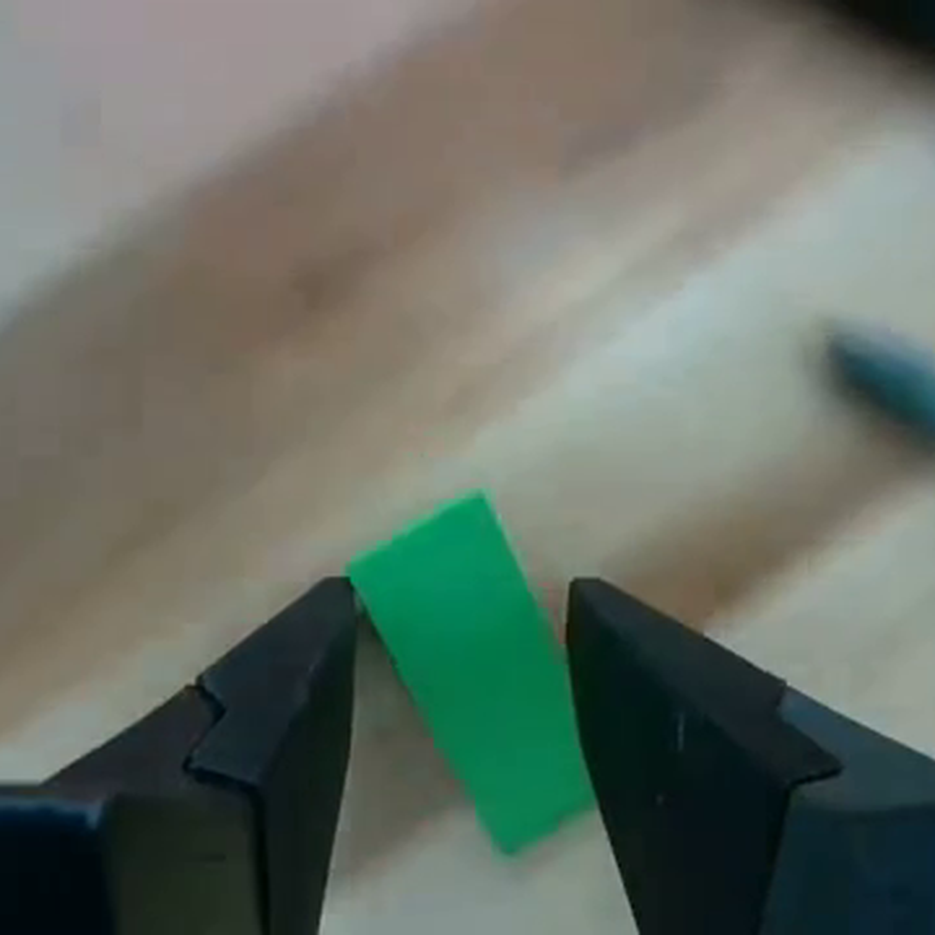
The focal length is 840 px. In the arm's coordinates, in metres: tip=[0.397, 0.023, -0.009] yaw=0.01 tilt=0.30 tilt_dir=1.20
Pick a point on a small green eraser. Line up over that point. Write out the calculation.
Small green eraser: pixel (468, 660)
Where the gripper would land: (475, 621)
Error right in the image ≈ -0.002 m
Error up in the image ≈ -0.004 m
Image right, in the arm's axes = (cos(yaw), sin(yaw)) = (cos(0.01), sin(0.01)) = (1.000, 0.010)
Image up, in the arm's axes = (-sin(yaw), cos(yaw)) = (-0.010, 1.000)
Move = error right * image right + error up * image up = -0.002 * (1.000, 0.010) + (-0.004) * (-0.010, 1.000) = (-0.002, -0.004) m
New position = tip + move = (0.397, 0.023) + (-0.002, -0.004) = (0.395, 0.019) m
Length of the move = sqrt((-0.002)^2 + (-0.004)^2) = 0.004 m
Lined up before moving (within 0.02 m)? 0.004 < 0.02, so yes
